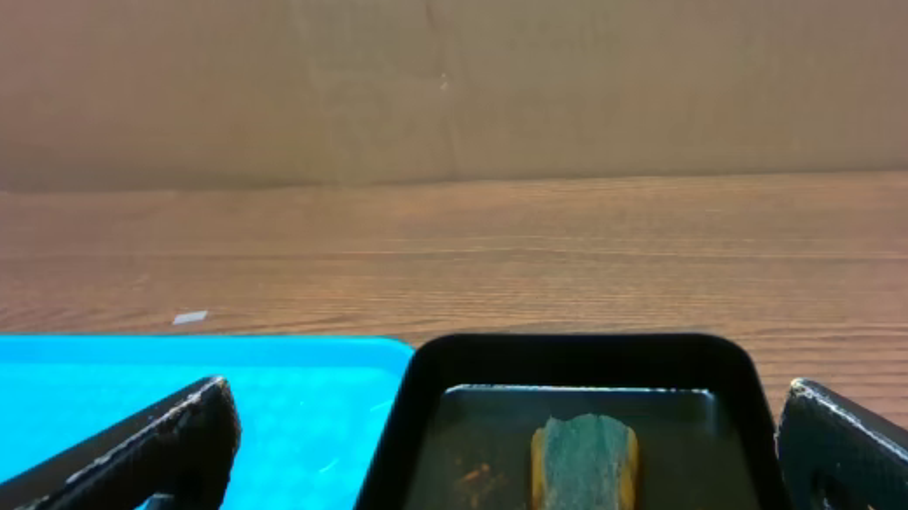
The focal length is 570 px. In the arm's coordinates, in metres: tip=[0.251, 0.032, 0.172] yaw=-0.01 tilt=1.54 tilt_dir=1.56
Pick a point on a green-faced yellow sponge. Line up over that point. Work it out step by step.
Green-faced yellow sponge: at (585, 447)
Spot straight below the gripper: below the picture
Offset right in the picture ≈ 0.024 m
Offset up in the picture ≈ 0.126 m
Picture right, in the arm's axes = (cos(yaw), sin(yaw)) = (cos(-0.01), sin(-0.01)) = (1.000, -0.010)
Picture up, in the arm's axes = (-sin(yaw), cos(yaw)) = (0.010, 1.000)
Move = offset right × picture right + offset up × picture up = 0.024 × (1.000, -0.010) + 0.126 × (0.010, 1.000) = (0.025, 0.126) m
New position = tip + move = (0.251, 0.032) + (0.025, 0.126) = (0.276, 0.158) m
Length of the move = √(0.025² + 0.126²) = 0.128 m
Lined up to begin with (within 0.02 m)? 0.128 ≥ 0.02, so no
